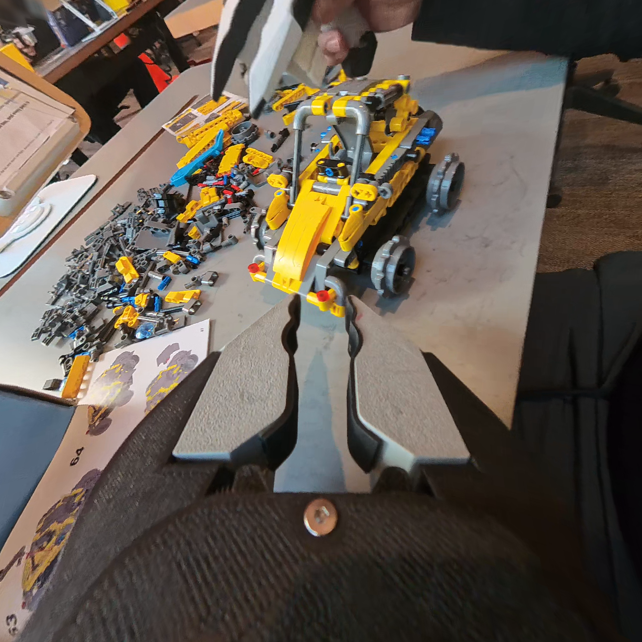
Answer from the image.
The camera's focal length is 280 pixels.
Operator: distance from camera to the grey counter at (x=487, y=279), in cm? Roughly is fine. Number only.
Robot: 18
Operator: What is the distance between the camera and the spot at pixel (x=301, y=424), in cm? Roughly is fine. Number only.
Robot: 17
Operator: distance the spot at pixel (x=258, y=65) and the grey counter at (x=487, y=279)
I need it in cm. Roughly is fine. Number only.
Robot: 23
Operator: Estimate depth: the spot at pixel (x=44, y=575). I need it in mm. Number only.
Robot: 154
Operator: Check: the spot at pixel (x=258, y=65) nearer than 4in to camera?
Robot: No
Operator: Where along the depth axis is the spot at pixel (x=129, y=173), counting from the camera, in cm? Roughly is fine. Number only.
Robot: 46
